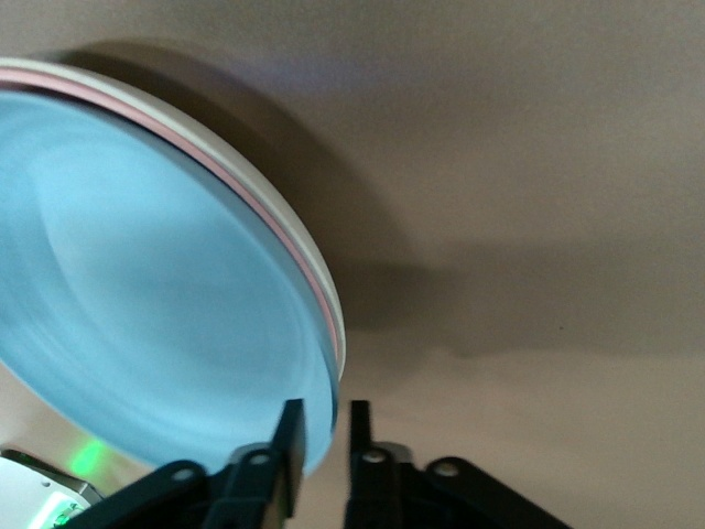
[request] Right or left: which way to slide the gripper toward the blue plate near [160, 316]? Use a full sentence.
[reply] The side of the gripper that the blue plate near [160, 316] is on is the left.
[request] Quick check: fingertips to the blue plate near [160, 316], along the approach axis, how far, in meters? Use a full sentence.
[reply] In the pointing direction, the distance still to close between the jaws and the blue plate near [160, 316] is 0.042 m.
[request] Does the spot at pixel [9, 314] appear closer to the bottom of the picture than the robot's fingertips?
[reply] No.
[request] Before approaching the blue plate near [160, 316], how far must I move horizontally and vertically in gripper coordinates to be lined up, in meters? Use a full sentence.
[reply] The gripper should go 0.081 m to the left and 0.031 m up.
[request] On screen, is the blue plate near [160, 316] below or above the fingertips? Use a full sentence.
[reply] The blue plate near [160, 316] appears above the fingertips in the photo.
